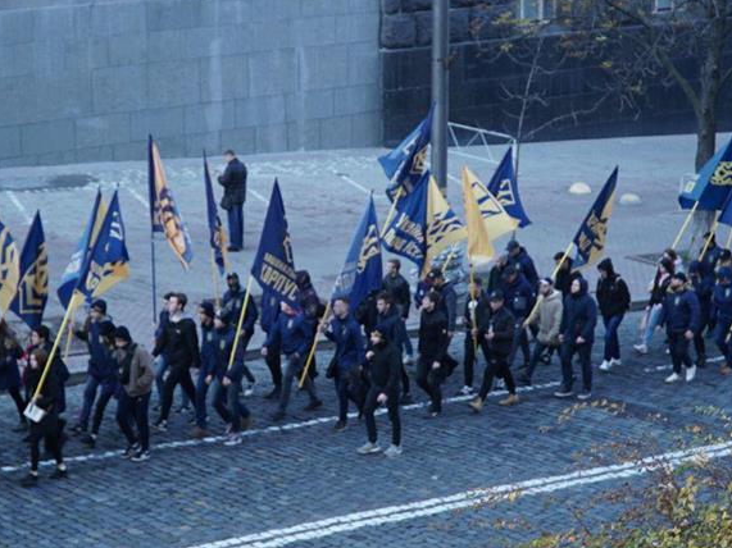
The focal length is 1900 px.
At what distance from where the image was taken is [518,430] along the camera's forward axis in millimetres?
18610

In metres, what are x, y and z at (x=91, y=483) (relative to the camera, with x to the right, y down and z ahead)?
(-2.40, 1.83, 16.60)

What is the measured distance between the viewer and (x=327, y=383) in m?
20.4

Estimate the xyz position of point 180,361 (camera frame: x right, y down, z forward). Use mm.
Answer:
(-1763, 833, 18026)

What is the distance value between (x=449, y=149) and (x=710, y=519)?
25325 millimetres

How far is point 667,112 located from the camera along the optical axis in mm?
38309

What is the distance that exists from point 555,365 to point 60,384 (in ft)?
21.9

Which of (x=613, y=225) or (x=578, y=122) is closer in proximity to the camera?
(x=613, y=225)

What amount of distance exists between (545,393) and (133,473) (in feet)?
16.7

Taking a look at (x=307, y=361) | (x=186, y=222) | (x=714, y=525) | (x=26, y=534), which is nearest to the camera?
(x=714, y=525)

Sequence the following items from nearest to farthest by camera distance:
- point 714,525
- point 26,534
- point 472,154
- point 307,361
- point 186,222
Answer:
point 714,525, point 26,534, point 307,361, point 186,222, point 472,154

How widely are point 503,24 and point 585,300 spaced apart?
1435cm

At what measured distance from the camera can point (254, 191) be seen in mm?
30442

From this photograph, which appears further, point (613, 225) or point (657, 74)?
point (657, 74)

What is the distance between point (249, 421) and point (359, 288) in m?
1.96

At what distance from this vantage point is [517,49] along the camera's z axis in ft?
116

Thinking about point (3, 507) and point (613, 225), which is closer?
point (3, 507)

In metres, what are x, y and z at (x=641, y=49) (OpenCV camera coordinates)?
(5.19, -4.24, 36.04)

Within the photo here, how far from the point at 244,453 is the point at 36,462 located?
6.99 ft

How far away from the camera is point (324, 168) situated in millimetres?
32624

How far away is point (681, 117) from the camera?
38.5 meters

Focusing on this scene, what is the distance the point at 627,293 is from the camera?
20864 millimetres

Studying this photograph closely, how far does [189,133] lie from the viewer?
32544 mm
